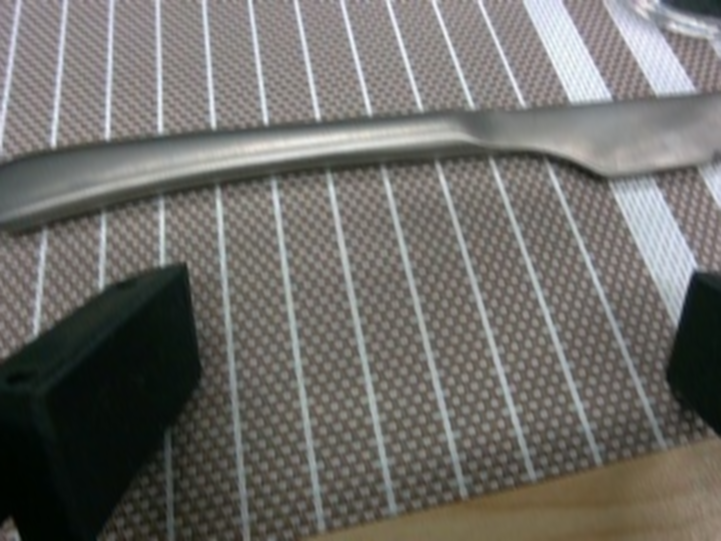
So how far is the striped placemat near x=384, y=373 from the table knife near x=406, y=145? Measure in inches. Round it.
Around 2 inches
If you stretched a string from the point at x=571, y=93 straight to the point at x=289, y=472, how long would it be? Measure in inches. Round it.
Around 4 inches
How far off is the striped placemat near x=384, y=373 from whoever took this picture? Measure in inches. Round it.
Around 4 inches
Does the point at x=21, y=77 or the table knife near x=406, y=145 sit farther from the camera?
The point at x=21, y=77
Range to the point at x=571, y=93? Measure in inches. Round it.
Around 5 inches
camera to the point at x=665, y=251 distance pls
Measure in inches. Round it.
Around 4 inches
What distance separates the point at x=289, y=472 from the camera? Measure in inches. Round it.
Around 4 inches
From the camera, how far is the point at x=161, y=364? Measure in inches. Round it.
Around 3 inches
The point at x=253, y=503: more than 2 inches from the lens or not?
Yes
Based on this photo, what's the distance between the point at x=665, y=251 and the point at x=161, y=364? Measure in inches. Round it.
Around 4 inches
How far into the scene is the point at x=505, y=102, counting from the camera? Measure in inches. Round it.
Around 5 inches
